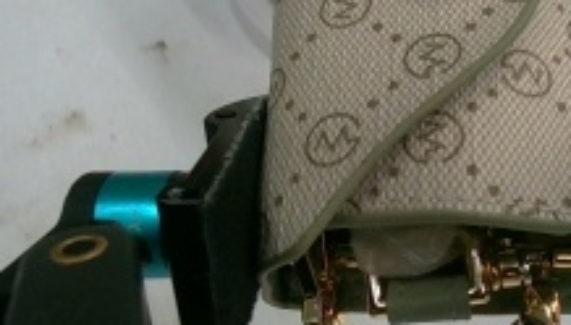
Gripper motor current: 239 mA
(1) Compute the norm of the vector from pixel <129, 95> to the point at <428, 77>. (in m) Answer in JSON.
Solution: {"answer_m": 0.196}
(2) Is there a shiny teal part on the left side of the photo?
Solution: Yes, there is a shiny teal part on the left.
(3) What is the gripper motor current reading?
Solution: The gripper motor current is 239 mA.
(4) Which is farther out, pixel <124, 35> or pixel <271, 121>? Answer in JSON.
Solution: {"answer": "pixel <124, 35>"}
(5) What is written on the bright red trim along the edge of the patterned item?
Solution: The trim is greyish green, not red, and no writing is visible on it.
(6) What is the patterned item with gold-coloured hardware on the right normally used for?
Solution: Carrying small belongings
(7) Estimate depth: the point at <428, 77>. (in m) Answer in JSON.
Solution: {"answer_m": 0.092}
